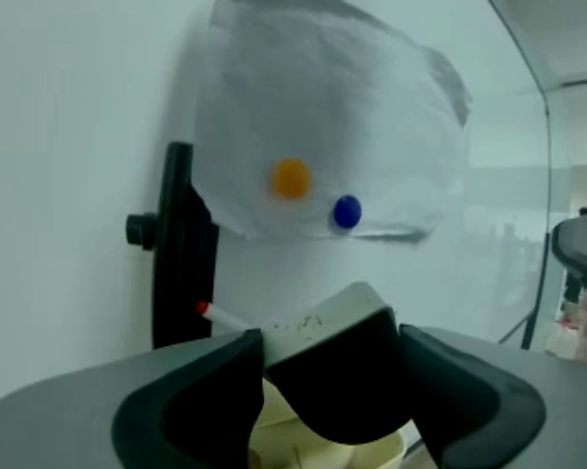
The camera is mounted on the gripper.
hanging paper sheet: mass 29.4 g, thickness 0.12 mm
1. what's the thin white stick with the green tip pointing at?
Its tip is red, not green.
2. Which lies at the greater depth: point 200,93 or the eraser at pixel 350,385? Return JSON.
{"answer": "point 200,93"}
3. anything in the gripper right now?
A white and black block, likely an eraser.
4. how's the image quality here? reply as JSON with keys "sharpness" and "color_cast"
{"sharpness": "soft, slightly blurry", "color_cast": "cool greenish"}
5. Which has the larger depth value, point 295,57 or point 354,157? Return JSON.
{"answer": "point 354,157"}
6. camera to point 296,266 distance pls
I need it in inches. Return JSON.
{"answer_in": 8.2}
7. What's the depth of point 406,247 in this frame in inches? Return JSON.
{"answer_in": 10.6}
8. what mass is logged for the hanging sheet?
The hanging sheet's logged mass is 29.4 g.
